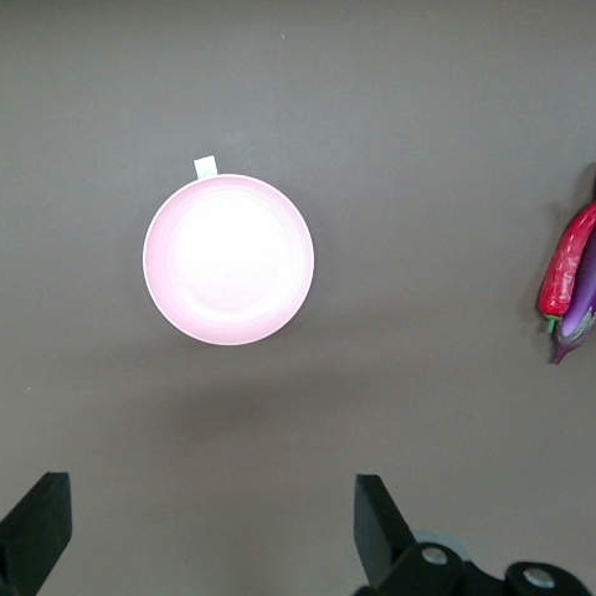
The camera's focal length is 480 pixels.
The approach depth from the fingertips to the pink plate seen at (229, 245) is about 42 cm.
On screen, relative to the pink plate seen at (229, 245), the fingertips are lower.
